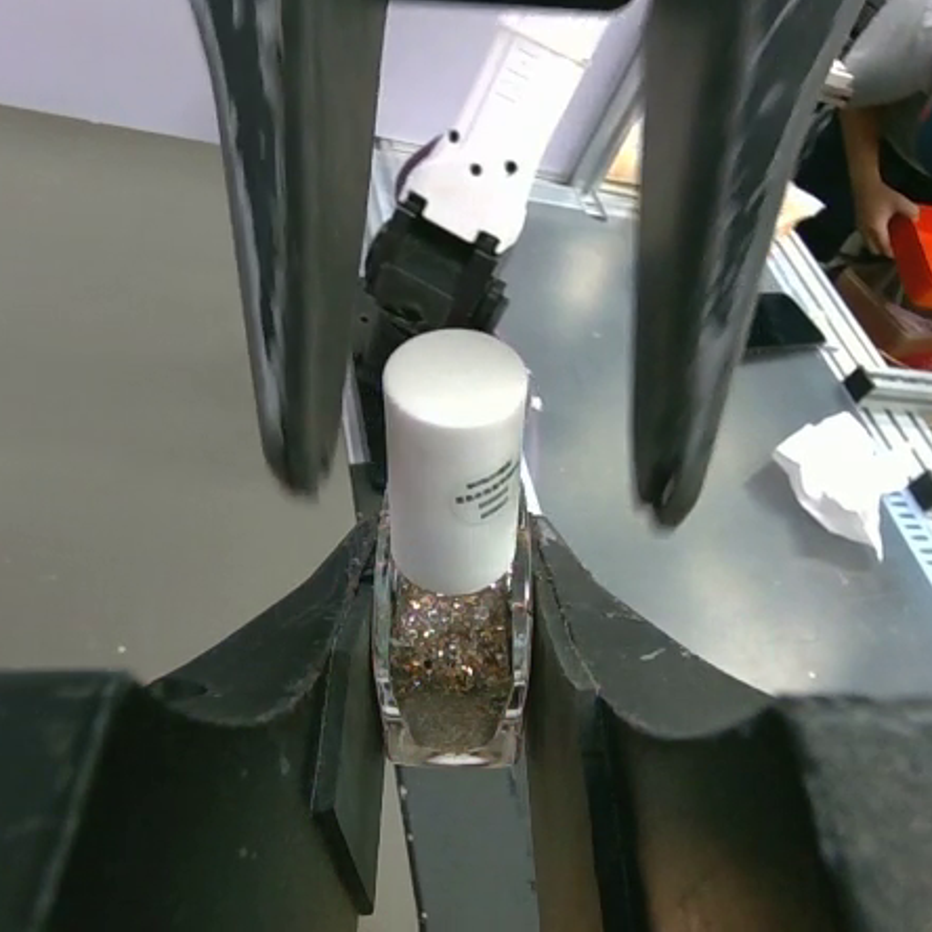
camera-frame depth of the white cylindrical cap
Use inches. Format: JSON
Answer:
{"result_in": 3.3}
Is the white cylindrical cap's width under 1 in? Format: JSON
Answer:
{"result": true}
